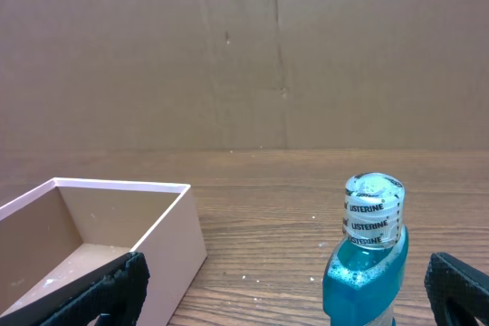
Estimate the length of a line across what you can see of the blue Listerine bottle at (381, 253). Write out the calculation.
Actual size ≈ 4.0 cm
Edge pixels: (338, 246), (405, 258)
Apparent size = √((405 − 338)² + (258 − 246)²) = 68 px
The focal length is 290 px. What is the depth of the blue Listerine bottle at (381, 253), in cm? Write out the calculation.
Depth = focal length × actual size / apparent size = 290 × 4.0 / 68 = 17.1 cm
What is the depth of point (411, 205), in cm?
42.4
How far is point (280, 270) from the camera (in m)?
0.33
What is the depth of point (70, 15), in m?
0.57
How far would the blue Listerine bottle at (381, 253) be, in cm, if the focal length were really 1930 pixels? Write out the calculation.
Depth = focal length × actual size / apparent size = 1930 × 4.0 / 68 = 113.5 cm
